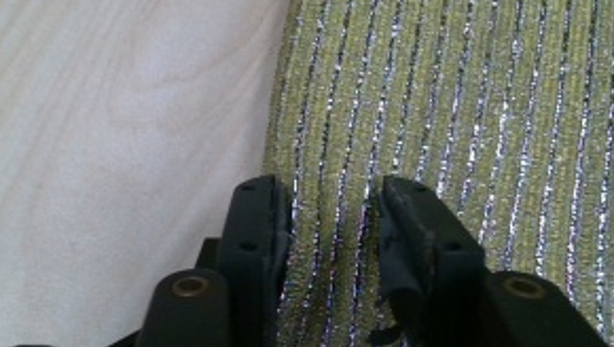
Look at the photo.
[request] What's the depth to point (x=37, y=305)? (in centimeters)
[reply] 11.0 cm
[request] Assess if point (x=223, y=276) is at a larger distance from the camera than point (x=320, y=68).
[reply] no
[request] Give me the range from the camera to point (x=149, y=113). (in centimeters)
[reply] 12.5 cm
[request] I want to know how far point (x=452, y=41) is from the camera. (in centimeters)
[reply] 13.1 cm
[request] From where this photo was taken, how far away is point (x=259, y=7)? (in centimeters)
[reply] 13.6 cm
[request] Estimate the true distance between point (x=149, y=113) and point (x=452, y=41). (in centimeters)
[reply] 8.6 cm
